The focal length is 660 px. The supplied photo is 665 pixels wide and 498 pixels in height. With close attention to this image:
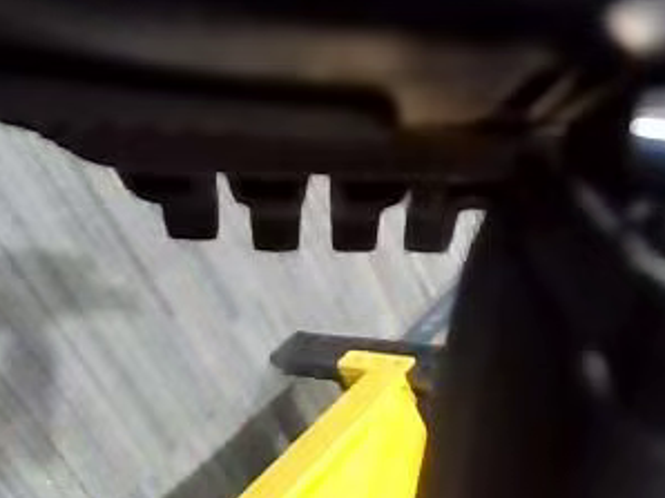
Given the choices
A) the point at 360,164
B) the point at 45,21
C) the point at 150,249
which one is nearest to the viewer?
the point at 45,21

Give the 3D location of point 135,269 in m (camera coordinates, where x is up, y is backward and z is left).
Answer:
(-0.022, -0.693, 0.206)

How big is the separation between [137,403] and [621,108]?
70.3cm

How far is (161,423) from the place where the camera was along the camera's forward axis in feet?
2.342

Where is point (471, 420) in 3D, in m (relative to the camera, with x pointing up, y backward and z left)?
(-0.016, -0.060, -0.013)

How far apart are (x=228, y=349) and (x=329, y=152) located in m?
0.718

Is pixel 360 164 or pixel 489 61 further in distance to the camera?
pixel 360 164

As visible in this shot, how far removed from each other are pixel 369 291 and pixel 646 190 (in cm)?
85.0

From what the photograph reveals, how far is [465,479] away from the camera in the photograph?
0.197 feet

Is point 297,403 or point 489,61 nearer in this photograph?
point 489,61

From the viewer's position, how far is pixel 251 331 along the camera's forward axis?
30.93 inches

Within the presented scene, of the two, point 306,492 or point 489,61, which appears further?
point 306,492

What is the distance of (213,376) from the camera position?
754 millimetres

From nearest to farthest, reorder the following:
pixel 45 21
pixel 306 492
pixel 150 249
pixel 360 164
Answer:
pixel 45 21
pixel 360 164
pixel 306 492
pixel 150 249

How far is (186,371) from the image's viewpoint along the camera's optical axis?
73.2cm

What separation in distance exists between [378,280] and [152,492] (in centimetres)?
39.3

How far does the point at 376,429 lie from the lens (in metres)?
0.608

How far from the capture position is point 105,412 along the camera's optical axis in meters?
0.673

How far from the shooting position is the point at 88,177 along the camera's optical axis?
0.662 m

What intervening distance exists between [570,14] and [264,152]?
0.033 m

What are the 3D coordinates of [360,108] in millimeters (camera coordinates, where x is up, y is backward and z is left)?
(11, -55, -2)

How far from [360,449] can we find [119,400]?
263mm

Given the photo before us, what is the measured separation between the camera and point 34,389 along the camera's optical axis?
62.9cm
